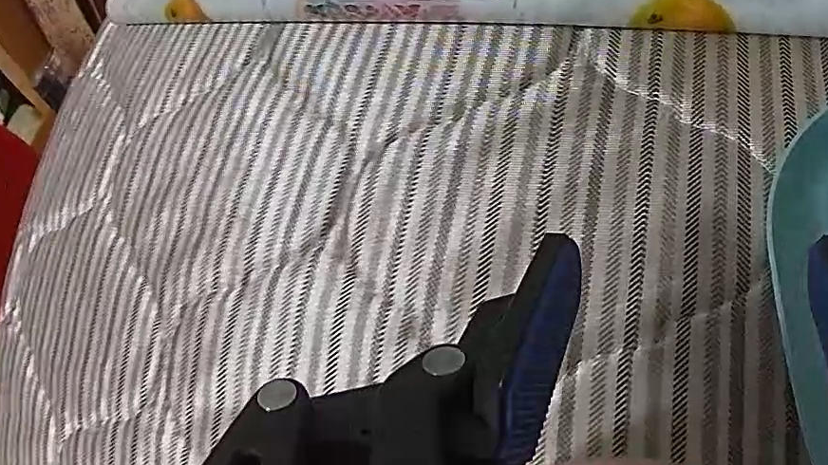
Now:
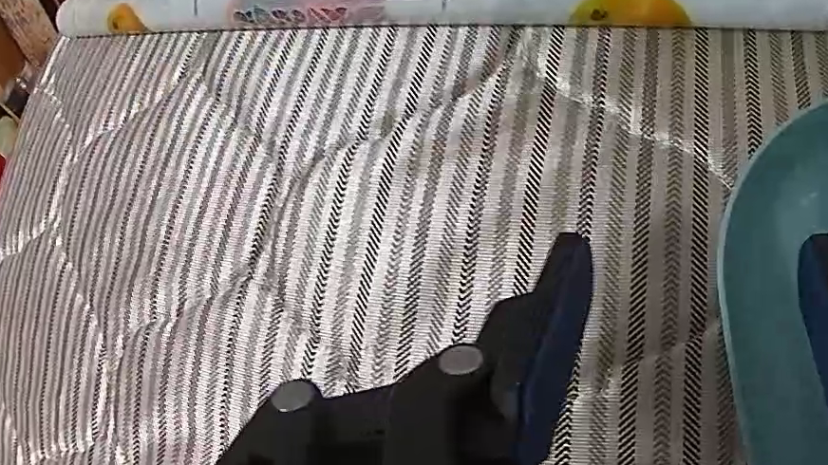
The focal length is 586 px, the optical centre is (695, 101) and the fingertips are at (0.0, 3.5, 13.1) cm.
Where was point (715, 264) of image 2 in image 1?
[757, 236]
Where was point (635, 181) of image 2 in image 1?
[687, 163]
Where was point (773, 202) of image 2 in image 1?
[808, 184]
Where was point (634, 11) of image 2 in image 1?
[687, 17]
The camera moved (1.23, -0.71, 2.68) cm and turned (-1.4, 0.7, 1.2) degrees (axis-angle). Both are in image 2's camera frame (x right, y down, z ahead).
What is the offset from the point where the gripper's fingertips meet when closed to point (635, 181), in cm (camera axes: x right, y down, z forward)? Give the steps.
Same point in image 1: (687, 163)
Lens distortion: small
Corrected for the turn = (687, 163) rotated by (1.4, -0.7, -1.2) degrees = (681, 149)
Disparity in x = 681 − 635 = 46 px
Pixels from centre = 681 − 695 = -14 px
Depth = (focal length × move right − pixels from centre × move ahead) ÷ disparity = (586 × 1.23 − (-14) × 2.68) ÷ 46 = (720.78 − (-37.52)) ÷ 46 = 758.3 ÷ 46 = 16.5 cm
Right of the camera = (x − centre x) × depth ÷ focal length = (635 − 695) × 16.5 ÷ 586 = -1.7 cm
Down from the camera = (y − centre y) × depth ÷ focal length = (181 − 101) × 16.5 ÷ 586 = 2.3 cm
From the fingertips = (right, down, depth) − fingertips = (-1.7, 2.3, 16.5) − (0.0, 3.5, 13.1) = (-1.7, -1.2, 3.4) cm
Between the fingers? no
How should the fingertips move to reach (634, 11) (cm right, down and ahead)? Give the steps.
Same point in image 1: (687, 17)
Lens distortion: small
Corrected for the turn = (687, 17) rotated by (1.4, -0.7, -1.2) degrees = (678, 3)
Disparity in x = 678 − 634 = 44 px
Pixels from centre = 678 − 695 = -17 px
Depth = (focal length × move right − pixels from centre × move ahead) ÷ disparity = (586 × 1.23 − (-17) × 2.68) ÷ 44 = (720.78 − (-45.56)) ÷ 44 = 766.34 ÷ 44 = 17.4 cm
Right of the camera = (x − centre x) × depth ÷ focal length = (634 − 695) × 17.4 ÷ 586 = -1.8 cm
Down from the camera = (y − centre y) × depth ÷ focal length = (11 − 101) × 17.4 ÷ 586 = -2.7 cm
From the fingertips = (right, down, depth) − fingertips = (-1.8, -2.7, 17.4) − (0.0, 3.5, 13.1) = (-1.8, -6.2, 4.3) cm
Between the fingers? no
